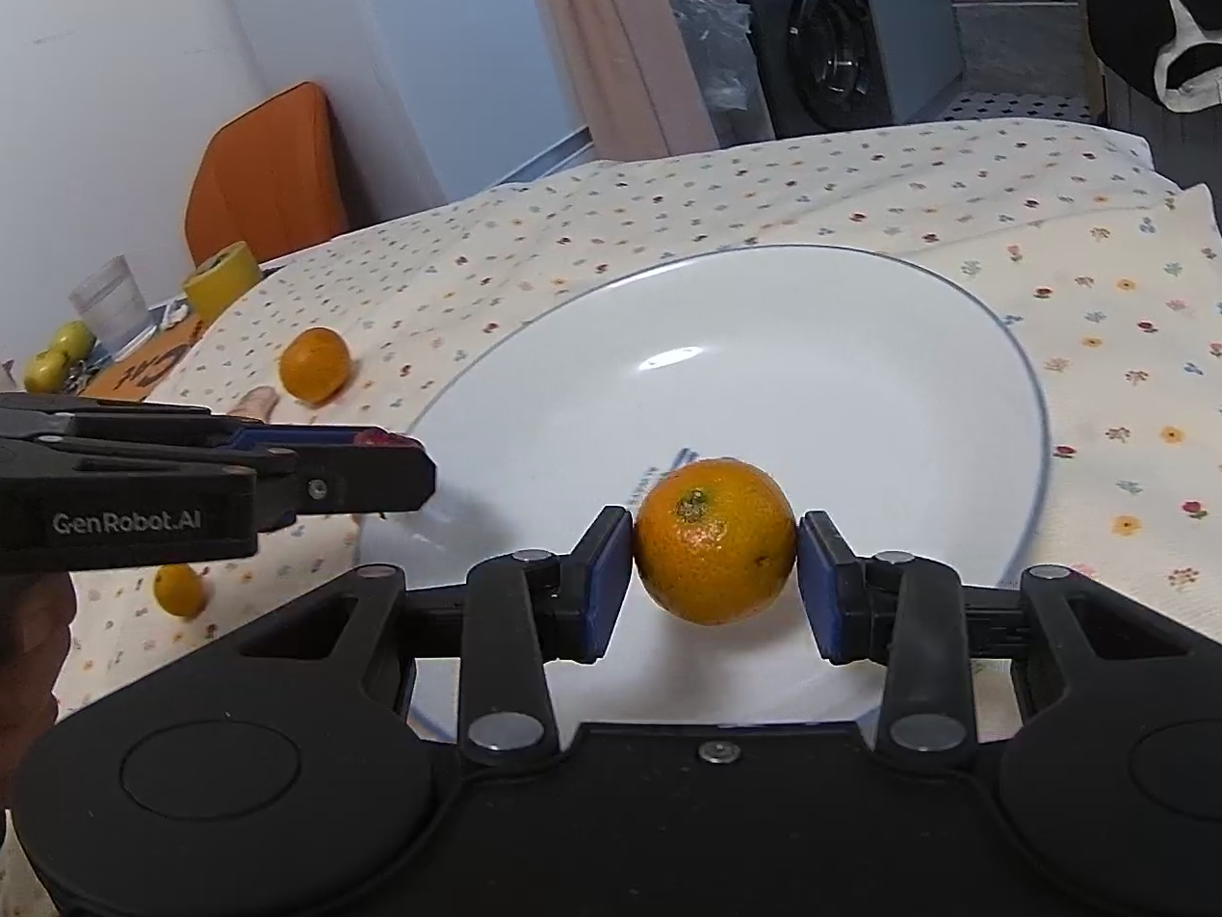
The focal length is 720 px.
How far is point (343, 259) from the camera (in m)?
0.571
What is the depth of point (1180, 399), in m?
0.201
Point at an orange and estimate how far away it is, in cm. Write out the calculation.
Location: (716, 523)
Edges: (715, 459), (715, 624)
Size in the image = 624 - 459 = 165 px
Real size ~ 3.3 cm
Depth = focal length * real size / size in the image = 720 * 3.3 / 165 = 14.4 cm
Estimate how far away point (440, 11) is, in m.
0.989
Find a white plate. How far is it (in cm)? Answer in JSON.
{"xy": [855, 375], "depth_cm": 24.1}
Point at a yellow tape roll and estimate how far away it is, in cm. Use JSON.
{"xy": [229, 271], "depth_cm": 55.4}
